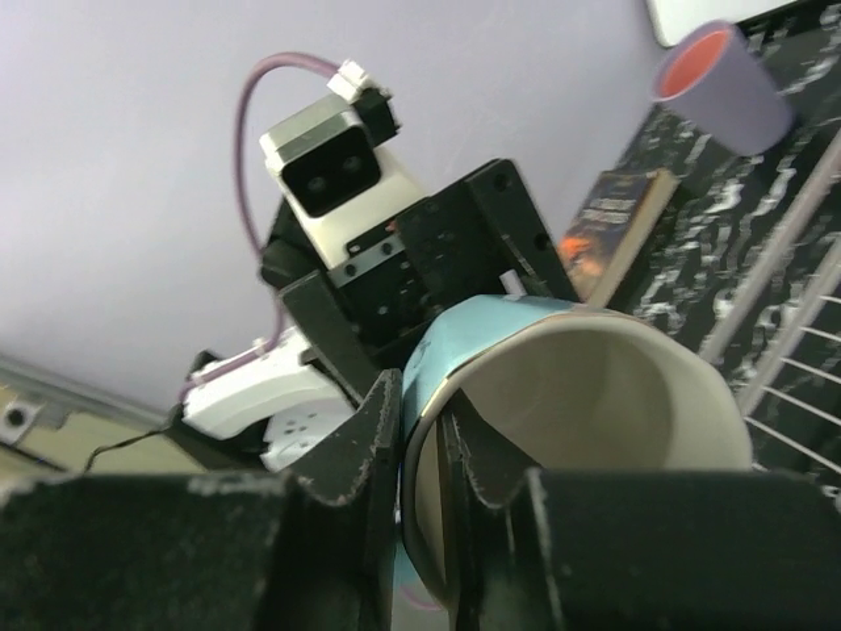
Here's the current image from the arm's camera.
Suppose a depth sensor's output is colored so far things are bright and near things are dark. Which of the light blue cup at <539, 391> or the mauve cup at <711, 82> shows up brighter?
the mauve cup

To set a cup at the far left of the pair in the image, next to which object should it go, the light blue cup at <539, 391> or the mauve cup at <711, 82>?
the light blue cup

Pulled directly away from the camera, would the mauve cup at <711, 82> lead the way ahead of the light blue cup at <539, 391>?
yes

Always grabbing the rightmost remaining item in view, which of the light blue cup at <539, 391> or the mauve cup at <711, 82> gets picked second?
the light blue cup

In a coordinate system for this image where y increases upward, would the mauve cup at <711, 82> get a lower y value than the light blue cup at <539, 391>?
no

